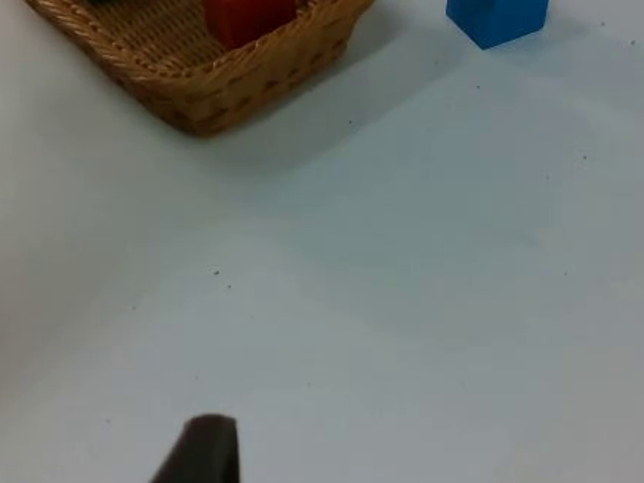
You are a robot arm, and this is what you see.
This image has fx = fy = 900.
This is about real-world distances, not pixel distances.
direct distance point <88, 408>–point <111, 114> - 22 centimeters
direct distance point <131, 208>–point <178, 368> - 12 centimeters
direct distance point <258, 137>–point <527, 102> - 18 centimeters
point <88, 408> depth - 45 centimeters
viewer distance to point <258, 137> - 57 centimeters
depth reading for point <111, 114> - 59 centimeters
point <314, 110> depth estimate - 59 centimeters
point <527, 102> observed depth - 59 centimeters
